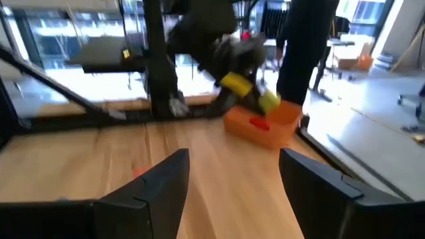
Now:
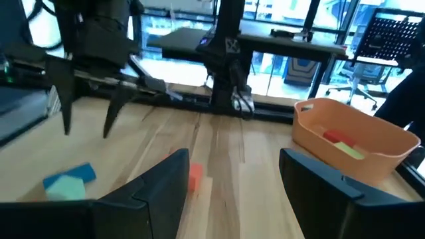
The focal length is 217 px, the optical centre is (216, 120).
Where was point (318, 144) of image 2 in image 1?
[244, 129]
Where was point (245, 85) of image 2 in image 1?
[177, 92]
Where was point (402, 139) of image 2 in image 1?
[294, 113]
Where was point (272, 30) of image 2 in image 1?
hidden
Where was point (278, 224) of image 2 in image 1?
[230, 194]
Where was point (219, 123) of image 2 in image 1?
[164, 130]
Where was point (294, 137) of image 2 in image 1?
[226, 128]
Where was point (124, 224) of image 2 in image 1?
on the gripper
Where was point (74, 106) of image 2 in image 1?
[10, 148]
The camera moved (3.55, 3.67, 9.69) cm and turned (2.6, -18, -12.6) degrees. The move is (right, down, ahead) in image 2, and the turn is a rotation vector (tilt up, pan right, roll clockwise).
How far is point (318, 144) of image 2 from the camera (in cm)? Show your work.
Match in image 1: (244, 129)
Lens distortion: small
Without the rotation = (244, 129) rotated by (-2.6, 18, 12.6) degrees = (314, 155)
Shift in y = 155 - 144 = 11 px
Pixels from centre = 155 - 120 = 35 px
Depth = (focal length · move down - pixels from centre · move ahead) / shift = (217 · 3.67 - 35 · 9.69) / 11 = (796.39 - 339.15) / 11 = 457.24 / 11 = 41.6 cm
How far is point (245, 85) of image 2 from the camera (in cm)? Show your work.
Match in image 1: (177, 92)
Lens distortion: small
Without the rotation = (177, 92) rotated by (-2.6, 18, 12.6) degrees = (251, 102)
Shift in y = 102 - 85 = 17 px
Pixels from centre = 102 - 120 = -18 px
Depth = (focal length · move down - pixels from centre · move ahead) / shift = (217 · 3.67 - (-18) · 9.69) / 17 = (796.39 - (-174.42)) / 17 = 970.81 / 17 = 57.1 cm
